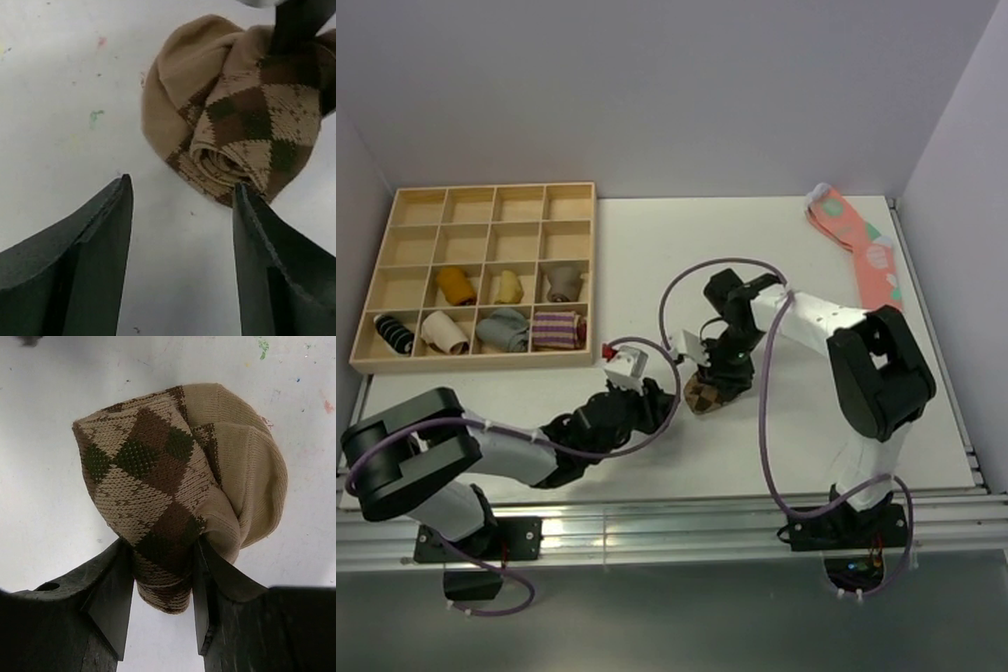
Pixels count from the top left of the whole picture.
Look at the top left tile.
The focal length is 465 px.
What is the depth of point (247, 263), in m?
0.107
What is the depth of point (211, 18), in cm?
23.9
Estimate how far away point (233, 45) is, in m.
0.223
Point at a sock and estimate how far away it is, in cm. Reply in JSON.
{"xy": [244, 116], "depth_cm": 19.0}
